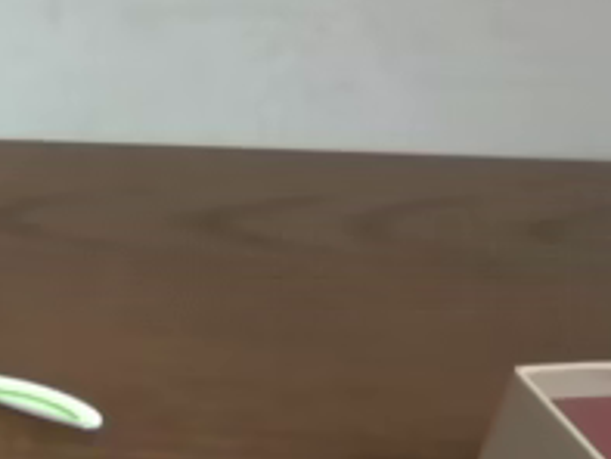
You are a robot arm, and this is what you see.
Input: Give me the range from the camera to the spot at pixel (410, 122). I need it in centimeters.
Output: 69.4 cm
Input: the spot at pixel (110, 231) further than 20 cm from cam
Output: yes
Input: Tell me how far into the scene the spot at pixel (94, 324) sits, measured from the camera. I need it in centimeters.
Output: 44.7 cm
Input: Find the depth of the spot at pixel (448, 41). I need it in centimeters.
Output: 67.3 cm
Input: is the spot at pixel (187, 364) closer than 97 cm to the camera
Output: yes
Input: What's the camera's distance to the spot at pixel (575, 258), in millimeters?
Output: 607 mm
